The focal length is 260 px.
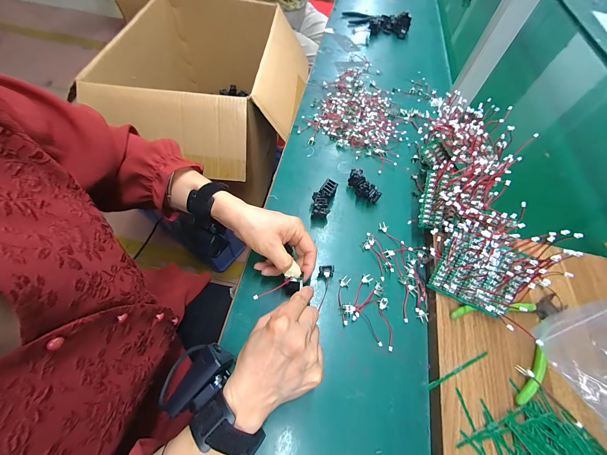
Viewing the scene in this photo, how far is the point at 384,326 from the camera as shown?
33.3 centimetres

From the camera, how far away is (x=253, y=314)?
0.337m

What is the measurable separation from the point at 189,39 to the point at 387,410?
1.154 m

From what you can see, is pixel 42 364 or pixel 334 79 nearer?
pixel 42 364

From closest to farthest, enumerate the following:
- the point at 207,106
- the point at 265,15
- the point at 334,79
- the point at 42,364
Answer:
the point at 42,364
the point at 207,106
the point at 334,79
the point at 265,15

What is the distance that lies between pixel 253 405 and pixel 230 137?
19.23 inches

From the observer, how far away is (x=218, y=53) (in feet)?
2.983

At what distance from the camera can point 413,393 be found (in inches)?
11.74

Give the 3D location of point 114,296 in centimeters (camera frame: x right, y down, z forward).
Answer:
(-16.9, 6.2, 23.2)

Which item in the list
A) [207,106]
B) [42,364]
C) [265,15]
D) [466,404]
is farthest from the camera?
[265,15]

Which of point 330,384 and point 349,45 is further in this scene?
point 349,45

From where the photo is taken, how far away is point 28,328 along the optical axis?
16.7 centimetres

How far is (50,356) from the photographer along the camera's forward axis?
18.9 cm

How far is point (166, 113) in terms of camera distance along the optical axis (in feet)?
1.752

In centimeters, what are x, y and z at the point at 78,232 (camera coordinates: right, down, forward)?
(-19.2, 0.4, 22.2)

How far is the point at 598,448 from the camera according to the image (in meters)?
0.256

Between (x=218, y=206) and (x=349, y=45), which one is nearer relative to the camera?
(x=218, y=206)

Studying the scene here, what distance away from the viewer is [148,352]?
0.282 metres

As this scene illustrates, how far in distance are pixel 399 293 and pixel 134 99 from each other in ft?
2.020

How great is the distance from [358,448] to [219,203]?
312 millimetres

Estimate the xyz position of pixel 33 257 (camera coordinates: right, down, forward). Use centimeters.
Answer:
(-18.2, 2.0, 17.4)

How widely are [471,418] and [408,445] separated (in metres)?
0.071

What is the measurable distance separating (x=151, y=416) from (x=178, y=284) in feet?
0.630
